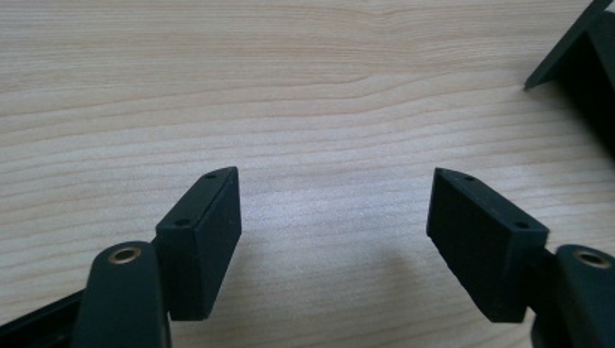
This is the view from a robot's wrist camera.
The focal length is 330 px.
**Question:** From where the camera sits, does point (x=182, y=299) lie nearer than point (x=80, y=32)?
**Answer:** yes

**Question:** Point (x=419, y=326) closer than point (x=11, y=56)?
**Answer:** yes

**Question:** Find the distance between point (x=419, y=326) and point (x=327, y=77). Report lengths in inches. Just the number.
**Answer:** 4

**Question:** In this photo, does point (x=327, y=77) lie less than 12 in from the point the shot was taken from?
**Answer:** yes

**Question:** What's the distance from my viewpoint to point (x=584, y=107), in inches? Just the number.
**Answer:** 6

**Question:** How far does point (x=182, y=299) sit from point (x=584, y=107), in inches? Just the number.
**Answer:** 8

